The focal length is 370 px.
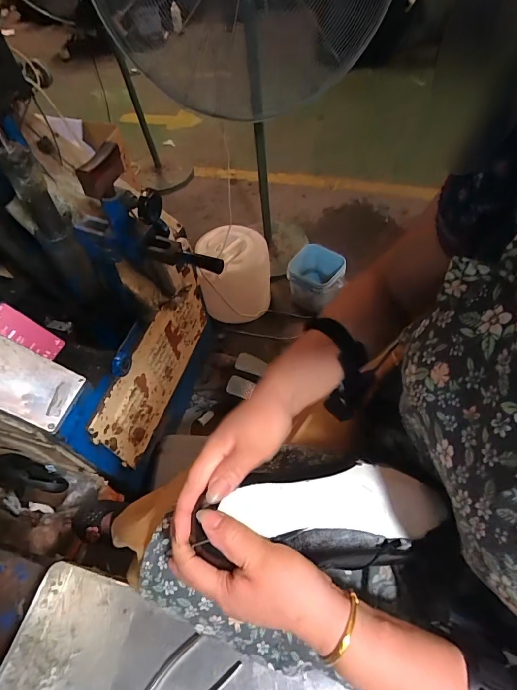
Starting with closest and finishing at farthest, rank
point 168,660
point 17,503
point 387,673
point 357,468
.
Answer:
1. point 387,673
2. point 357,468
3. point 168,660
4. point 17,503

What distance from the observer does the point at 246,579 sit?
27.6 cm

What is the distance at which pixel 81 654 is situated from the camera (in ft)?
1.442

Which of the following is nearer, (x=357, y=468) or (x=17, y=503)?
(x=357, y=468)

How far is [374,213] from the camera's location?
211.0 cm

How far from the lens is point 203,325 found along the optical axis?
135.1cm

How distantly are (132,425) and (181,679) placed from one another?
0.652 m

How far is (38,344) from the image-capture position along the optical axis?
0.830 m

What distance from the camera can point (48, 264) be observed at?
3.058 ft

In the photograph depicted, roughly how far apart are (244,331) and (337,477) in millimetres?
1306

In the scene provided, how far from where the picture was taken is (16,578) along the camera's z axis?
54.7cm

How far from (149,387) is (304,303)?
0.996 meters

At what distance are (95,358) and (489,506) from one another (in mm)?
837

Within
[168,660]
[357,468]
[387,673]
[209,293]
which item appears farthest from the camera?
[209,293]

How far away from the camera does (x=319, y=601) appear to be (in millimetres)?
273

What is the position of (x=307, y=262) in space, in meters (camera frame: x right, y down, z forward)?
(0.221, -0.367, 1.674)

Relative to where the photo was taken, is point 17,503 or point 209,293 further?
point 209,293

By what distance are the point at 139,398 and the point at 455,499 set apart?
0.867 metres

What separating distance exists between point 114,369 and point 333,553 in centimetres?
65.0

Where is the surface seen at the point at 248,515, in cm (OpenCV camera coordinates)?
(-0.9, 14.5, 31.9)

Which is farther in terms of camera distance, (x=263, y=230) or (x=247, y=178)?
(x=247, y=178)

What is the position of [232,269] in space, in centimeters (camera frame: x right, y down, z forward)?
(-10.2, -29.3, 144.9)

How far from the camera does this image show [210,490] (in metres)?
0.314
